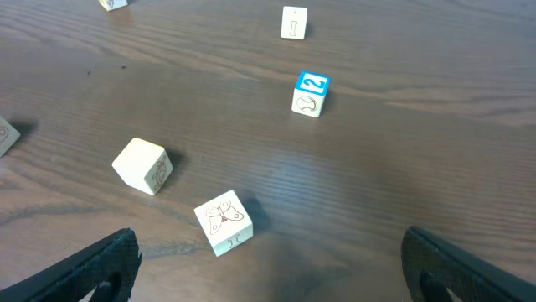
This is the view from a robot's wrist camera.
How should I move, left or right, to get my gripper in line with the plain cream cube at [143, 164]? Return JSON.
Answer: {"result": "left"}
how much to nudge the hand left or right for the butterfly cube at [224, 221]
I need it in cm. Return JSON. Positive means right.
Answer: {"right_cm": -2.8}
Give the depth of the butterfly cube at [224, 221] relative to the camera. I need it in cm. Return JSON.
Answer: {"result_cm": 18.1}
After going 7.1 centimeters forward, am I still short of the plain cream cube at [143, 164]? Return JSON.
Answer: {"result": true}
